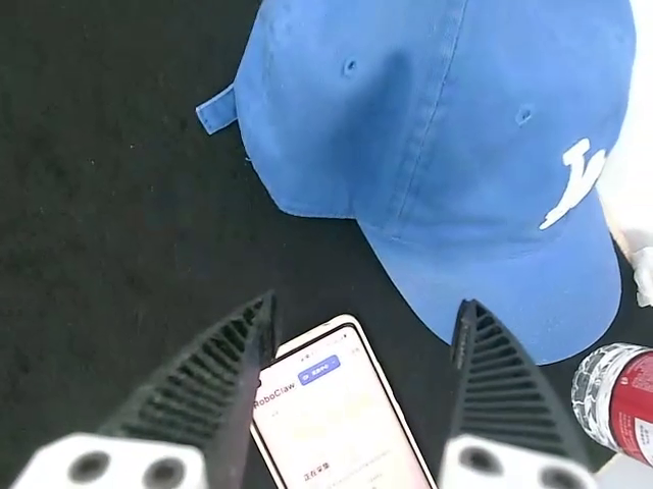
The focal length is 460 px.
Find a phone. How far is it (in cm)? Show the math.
Location: (337, 409)
Edges: (264, 460), (395, 398)
Span in the image = sqrt((395 - 264)**2 + (460 - 398)**2) = 145 px
Physical span ~ 7.3 cm
Depth = focal length * physical span / span in the image = 460 * 7.3 / 145 = 23.2 cm
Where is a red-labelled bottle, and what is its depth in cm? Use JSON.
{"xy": [617, 391], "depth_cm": 24.2}
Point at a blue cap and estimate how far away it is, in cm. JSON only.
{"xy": [439, 153], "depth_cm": 17.5}
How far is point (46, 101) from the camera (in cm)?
22.7
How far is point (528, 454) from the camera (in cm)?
7.6
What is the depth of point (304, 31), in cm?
17.5
